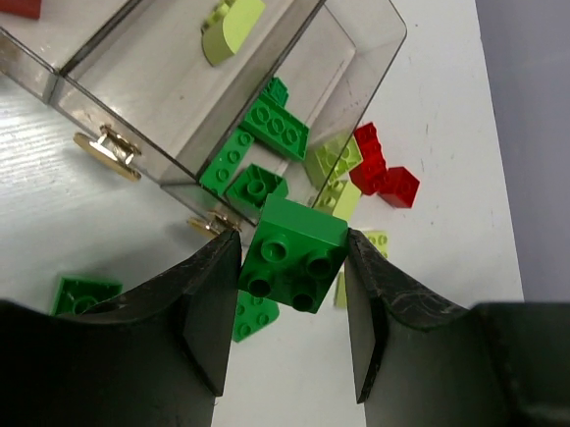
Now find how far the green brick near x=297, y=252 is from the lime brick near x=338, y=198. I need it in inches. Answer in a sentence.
The lime brick near x=338, y=198 and the green brick near x=297, y=252 are 7.6 in apart.
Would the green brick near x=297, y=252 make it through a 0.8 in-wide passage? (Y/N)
N
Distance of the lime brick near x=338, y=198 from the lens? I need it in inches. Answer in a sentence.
From the lens, the lime brick near x=338, y=198 is about 12.6 in away.
